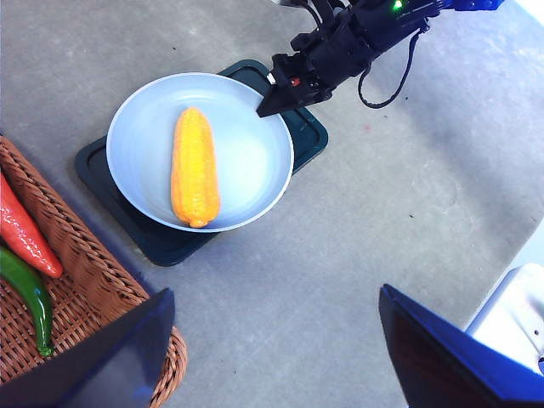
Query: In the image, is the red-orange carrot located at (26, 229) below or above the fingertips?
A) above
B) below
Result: A
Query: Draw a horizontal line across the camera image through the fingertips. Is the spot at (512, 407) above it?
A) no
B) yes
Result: A
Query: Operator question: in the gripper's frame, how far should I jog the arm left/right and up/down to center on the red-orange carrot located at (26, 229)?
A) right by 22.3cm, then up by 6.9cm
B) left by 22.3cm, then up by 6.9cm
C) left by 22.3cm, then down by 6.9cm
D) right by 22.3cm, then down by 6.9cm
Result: C
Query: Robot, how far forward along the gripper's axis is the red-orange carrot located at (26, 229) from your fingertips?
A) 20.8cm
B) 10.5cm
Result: A
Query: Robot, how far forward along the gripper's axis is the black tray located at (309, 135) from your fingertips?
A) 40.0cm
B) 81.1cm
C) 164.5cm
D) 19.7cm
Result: A
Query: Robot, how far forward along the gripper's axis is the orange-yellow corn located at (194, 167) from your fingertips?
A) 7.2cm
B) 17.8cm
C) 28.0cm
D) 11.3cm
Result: C
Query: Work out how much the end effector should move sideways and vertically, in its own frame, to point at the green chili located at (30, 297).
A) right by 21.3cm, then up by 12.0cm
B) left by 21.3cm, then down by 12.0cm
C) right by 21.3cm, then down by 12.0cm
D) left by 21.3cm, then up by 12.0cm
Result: B
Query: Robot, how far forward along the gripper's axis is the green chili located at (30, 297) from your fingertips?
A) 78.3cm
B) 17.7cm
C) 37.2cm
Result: B
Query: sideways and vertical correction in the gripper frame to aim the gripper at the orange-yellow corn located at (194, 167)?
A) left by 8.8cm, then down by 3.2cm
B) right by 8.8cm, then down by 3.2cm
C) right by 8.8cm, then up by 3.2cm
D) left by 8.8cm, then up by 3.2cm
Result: A
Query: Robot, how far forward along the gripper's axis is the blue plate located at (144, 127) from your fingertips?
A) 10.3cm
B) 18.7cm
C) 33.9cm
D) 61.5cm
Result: C
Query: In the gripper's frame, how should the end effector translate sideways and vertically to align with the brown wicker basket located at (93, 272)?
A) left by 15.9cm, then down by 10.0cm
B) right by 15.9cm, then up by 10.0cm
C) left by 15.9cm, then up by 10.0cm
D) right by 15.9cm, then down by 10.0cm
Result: A
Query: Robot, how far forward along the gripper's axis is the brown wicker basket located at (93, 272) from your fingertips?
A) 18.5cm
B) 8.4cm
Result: A
